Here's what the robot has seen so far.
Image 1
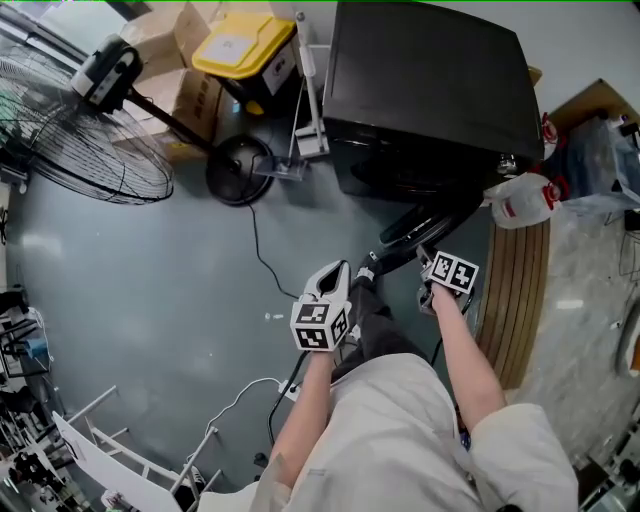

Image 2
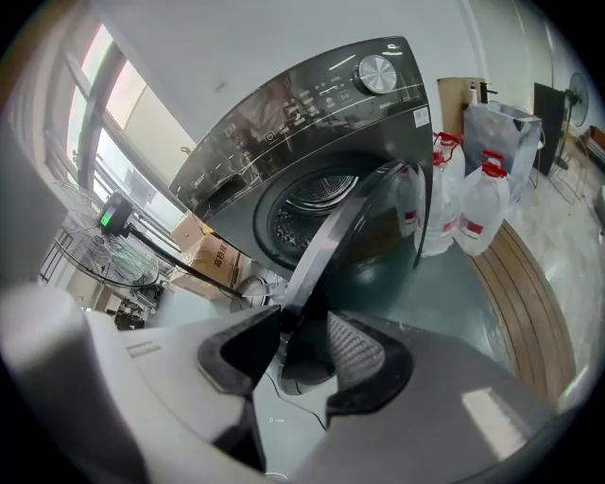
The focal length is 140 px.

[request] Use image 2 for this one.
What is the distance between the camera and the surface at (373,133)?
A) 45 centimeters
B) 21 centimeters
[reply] B) 21 centimeters
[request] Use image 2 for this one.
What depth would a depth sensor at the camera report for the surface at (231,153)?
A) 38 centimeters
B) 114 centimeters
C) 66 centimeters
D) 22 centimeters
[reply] D) 22 centimeters
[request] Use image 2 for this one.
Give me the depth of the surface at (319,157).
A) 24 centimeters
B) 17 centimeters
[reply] A) 24 centimeters
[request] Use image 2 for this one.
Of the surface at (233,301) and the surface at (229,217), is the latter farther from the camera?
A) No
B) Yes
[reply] A) No
